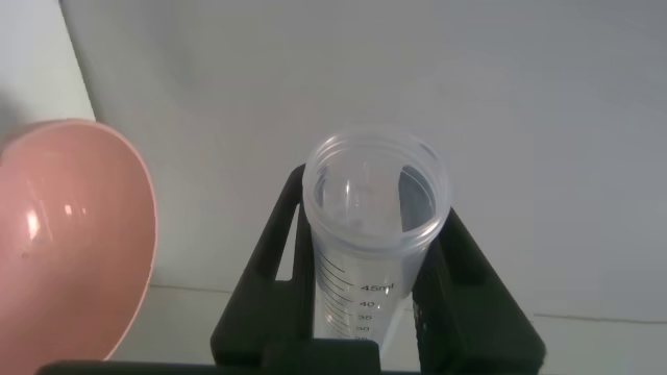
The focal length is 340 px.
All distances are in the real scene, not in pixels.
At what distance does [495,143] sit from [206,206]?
267mm

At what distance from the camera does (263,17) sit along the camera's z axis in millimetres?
240

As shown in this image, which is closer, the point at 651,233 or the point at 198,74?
the point at 198,74

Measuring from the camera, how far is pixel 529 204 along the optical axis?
311 mm

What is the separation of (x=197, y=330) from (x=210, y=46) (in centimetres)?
34.4

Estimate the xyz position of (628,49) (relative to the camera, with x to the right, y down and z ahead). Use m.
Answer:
(0.213, -0.101, 0.239)

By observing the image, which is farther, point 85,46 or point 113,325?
point 85,46

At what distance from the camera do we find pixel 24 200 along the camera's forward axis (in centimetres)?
20.0

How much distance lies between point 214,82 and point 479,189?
0.244 meters

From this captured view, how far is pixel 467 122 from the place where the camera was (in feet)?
0.895

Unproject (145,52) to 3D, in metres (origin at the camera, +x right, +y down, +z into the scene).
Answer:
(-0.141, -0.105, 0.255)

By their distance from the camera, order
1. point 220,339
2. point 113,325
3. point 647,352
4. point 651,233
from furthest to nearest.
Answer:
point 647,352, point 651,233, point 113,325, point 220,339

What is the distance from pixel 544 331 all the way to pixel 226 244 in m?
0.378

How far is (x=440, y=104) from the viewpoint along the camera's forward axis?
0.875 feet

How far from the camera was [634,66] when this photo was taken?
245 millimetres

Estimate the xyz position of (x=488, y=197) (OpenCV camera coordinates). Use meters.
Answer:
(0.144, 0.006, 0.309)

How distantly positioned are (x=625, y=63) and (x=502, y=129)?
0.301 feet

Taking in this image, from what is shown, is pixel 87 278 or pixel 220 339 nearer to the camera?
pixel 220 339

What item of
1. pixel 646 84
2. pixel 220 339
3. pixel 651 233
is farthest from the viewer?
pixel 651 233

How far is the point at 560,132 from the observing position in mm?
275

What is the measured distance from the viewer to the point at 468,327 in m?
0.068

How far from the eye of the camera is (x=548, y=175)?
0.295 metres

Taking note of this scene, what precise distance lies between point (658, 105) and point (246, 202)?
34.9 centimetres
